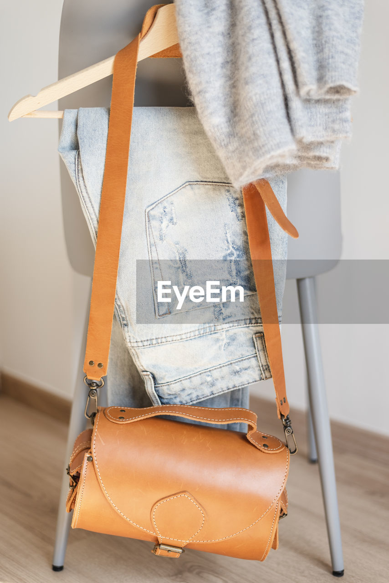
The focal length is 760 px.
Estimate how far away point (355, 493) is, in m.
1.250
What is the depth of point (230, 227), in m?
0.876
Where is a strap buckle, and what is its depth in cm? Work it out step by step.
Location: (92, 397)
Endpoints: (92, 424), (94, 380)
Size in pixels = sqrt((94 - 92)**2 + (424 - 380)**2) = 44 px
Real size ~ 5.2 cm
Depth = focal length * real size / size in pixels = 760 * 5.2 / 44 = 89.8 cm
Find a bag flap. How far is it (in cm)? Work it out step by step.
Location: (186, 477)
Endpoints: (93, 458), (278, 497)
Size in pixels = sqrt((278 - 93)**2 + (497 - 458)**2) = 189 px
Real size ~ 21.4 cm
Depth = focal length * real size / size in pixels = 760 * 21.4 / 189 = 86.1 cm
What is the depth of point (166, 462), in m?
0.852
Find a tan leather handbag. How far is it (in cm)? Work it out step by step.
Location: (152, 445)
Endpoints: (148, 12), (193, 547)
Size in pixels = sqrt((193 - 148)**2 + (547 - 12)**2) = 537 px
Real size ~ 60.8 cm
Depth = focal length * real size / size in pixels = 760 * 60.8 / 537 = 86.0 cm
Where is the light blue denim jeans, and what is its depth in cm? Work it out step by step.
Location: (182, 235)
Endpoints: (137, 107), (235, 427)
Size in pixels = sqrt((235 - 137)**2 + (427 - 107)**2) = 335 px
Real size ~ 38.7 cm
Depth = focal length * real size / size in pixels = 760 * 38.7 / 335 = 87.8 cm
